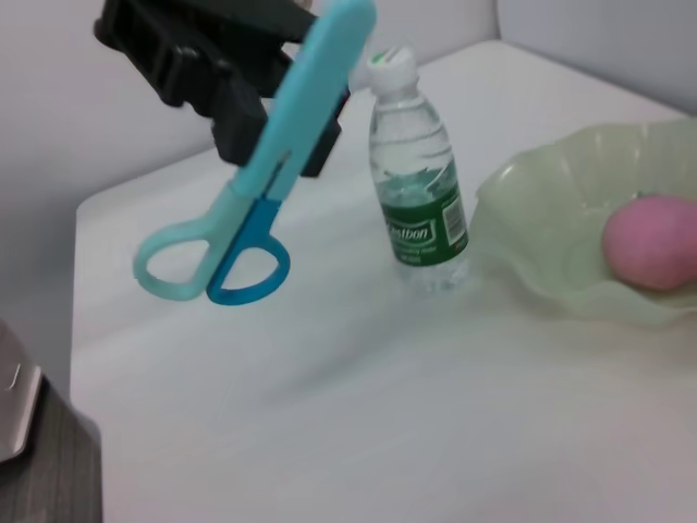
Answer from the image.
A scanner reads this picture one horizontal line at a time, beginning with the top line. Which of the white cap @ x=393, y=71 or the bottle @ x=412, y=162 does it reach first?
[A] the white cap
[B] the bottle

[A]

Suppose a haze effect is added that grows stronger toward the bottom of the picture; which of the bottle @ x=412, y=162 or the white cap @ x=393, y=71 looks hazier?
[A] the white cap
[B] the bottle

[B]

